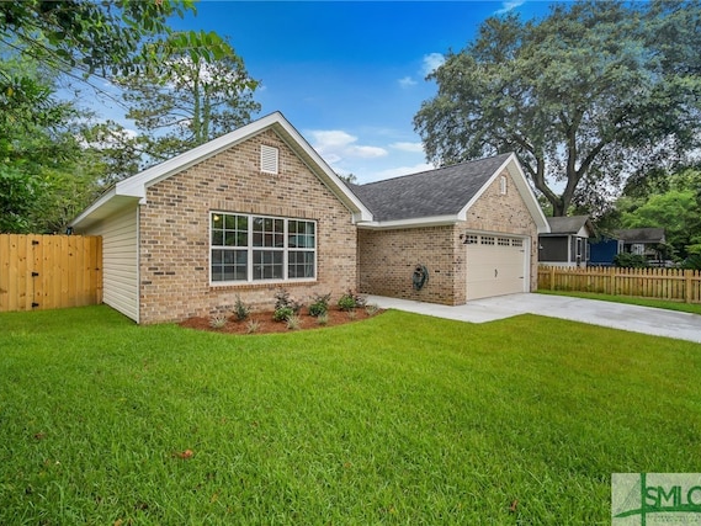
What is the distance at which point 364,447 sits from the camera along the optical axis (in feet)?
9.23

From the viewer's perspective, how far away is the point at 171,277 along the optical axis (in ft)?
24.1

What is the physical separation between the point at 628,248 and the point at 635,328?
27.8 m

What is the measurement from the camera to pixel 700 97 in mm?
20545

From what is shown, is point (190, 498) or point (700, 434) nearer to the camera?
point (190, 498)

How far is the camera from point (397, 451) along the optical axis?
2.78 meters

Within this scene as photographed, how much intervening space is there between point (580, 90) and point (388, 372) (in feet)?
83.2

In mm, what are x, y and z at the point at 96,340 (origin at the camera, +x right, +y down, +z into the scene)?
(-4311, 1317, 5811)

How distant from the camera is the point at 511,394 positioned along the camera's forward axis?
3.95m

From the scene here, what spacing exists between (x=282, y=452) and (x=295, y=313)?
5635mm

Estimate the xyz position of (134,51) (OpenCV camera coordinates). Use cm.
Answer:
(-189, -186, 301)

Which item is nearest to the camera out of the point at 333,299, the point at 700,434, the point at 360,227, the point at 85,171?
the point at 700,434

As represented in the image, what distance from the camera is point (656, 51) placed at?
71.1ft

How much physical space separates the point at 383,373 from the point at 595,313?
26.1 ft

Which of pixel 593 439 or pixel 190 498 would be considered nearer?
pixel 190 498

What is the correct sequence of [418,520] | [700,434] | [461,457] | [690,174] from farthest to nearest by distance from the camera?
[690,174] → [700,434] → [461,457] → [418,520]

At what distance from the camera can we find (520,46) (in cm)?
2655

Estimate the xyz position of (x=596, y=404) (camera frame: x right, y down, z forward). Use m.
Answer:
(2.62, 1.51, 3.76)

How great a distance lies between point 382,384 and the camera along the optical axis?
4.13 m

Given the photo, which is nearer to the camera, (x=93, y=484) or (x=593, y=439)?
(x=93, y=484)

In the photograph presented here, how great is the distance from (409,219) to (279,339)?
6.67 m

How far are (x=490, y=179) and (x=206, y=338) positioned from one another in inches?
390

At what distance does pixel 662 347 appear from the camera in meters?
6.14
